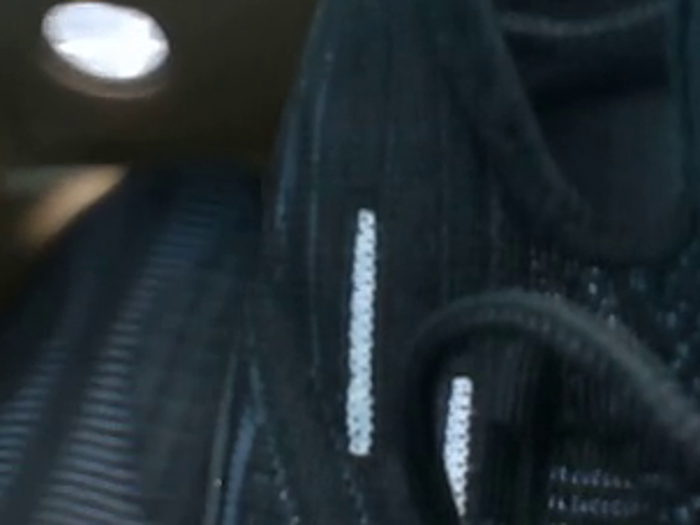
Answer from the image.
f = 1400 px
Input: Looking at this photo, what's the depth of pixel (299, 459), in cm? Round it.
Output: About 14 centimeters.
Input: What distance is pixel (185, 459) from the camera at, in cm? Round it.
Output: About 22 centimeters.
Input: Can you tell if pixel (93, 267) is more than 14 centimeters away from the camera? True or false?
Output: True.
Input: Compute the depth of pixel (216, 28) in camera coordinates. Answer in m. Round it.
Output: About 0.29 meters.
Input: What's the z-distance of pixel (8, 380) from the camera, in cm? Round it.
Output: About 25 centimeters.
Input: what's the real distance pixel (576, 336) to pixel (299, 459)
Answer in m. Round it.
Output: About 0.04 meters.
